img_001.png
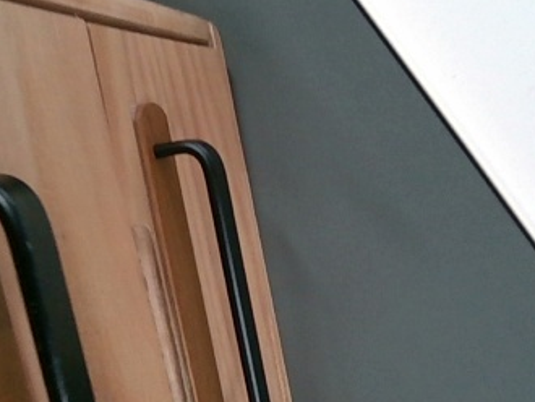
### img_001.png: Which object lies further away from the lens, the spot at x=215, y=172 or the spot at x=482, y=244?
The spot at x=482, y=244.

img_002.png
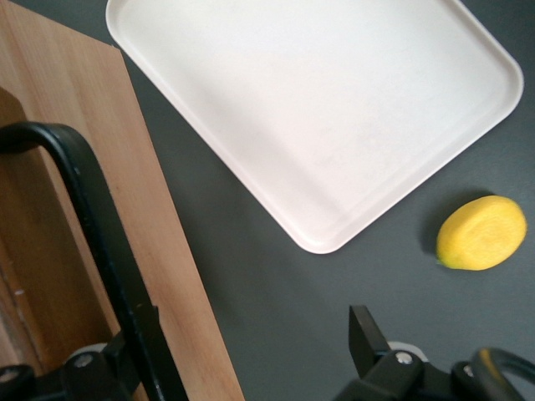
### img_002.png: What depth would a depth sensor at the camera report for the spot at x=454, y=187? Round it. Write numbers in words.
Thirteen inches.

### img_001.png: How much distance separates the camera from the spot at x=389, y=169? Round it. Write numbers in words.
Sixteen inches.

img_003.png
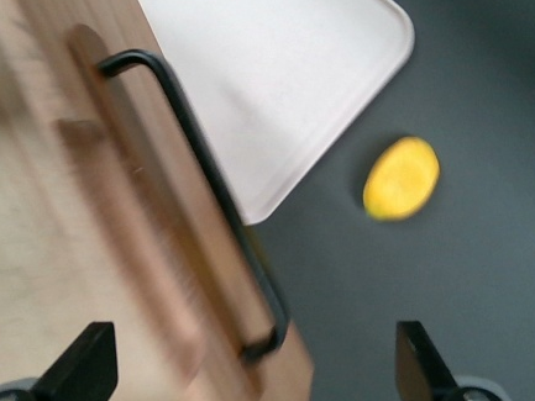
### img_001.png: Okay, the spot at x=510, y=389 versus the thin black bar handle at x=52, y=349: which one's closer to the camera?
The thin black bar handle at x=52, y=349.

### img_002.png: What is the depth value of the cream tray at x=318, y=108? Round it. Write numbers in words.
Thirteen inches.

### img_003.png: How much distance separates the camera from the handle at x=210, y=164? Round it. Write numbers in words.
Nine inches.

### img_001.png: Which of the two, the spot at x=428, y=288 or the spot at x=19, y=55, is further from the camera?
The spot at x=428, y=288.

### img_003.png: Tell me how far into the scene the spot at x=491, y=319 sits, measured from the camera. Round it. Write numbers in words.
Nineteen inches.

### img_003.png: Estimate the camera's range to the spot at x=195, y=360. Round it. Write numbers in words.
Eight inches.

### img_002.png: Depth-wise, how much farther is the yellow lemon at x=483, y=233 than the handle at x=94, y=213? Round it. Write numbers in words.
Eight inches.

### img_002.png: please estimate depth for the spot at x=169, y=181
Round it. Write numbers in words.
Sixteen inches.

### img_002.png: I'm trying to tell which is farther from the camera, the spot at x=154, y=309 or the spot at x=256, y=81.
The spot at x=256, y=81.

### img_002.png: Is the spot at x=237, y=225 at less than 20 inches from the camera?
Yes.

